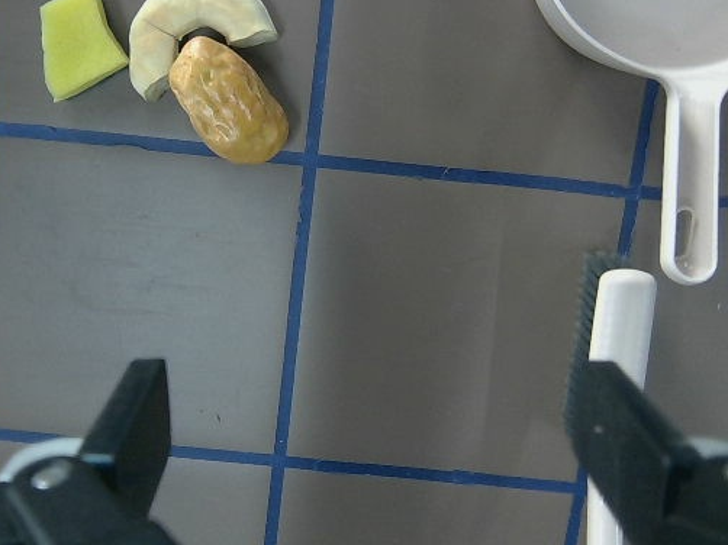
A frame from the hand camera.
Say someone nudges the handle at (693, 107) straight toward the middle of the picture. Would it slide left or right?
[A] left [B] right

A

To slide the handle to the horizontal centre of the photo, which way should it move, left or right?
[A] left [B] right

A

